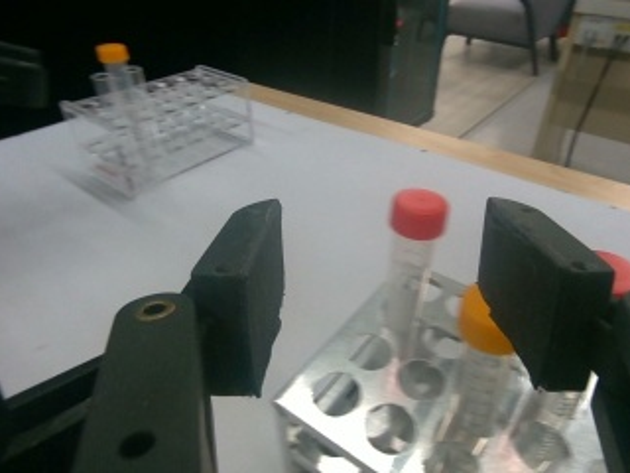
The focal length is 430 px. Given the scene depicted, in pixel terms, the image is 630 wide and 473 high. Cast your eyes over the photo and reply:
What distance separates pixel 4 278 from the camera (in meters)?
0.327

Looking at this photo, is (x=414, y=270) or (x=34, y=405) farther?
(x=414, y=270)

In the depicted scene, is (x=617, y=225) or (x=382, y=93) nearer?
(x=617, y=225)

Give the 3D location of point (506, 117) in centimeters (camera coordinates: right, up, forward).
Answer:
(110.2, 68.4, 236.2)

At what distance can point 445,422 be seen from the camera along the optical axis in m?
0.147

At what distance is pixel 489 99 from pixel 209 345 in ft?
9.499

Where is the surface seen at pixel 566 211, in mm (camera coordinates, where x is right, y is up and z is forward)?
(234, 23, 379)

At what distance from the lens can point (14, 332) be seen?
28.6 centimetres

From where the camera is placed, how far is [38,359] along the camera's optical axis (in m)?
0.268

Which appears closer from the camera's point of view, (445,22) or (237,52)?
(237,52)

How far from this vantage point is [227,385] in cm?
8.1

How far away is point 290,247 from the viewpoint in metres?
0.348

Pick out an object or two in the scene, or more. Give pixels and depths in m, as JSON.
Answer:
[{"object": "red-capped tube", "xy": [418, 245], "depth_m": 0.155}]

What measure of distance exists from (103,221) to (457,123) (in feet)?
7.293

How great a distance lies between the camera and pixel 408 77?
70.39 inches

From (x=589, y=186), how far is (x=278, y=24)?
128.6 centimetres

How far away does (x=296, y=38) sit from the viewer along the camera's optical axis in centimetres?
146.1

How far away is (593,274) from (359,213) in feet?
1.038
